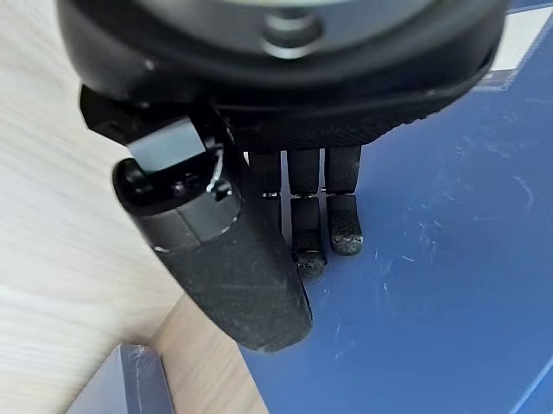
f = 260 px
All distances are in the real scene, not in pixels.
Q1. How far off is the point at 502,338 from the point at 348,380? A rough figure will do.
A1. about 5 centimeters

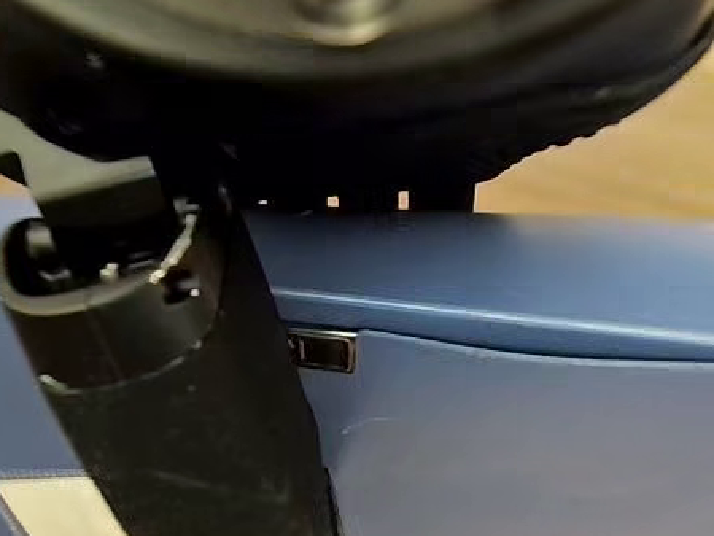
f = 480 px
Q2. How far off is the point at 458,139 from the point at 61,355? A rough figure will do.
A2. about 6 centimeters

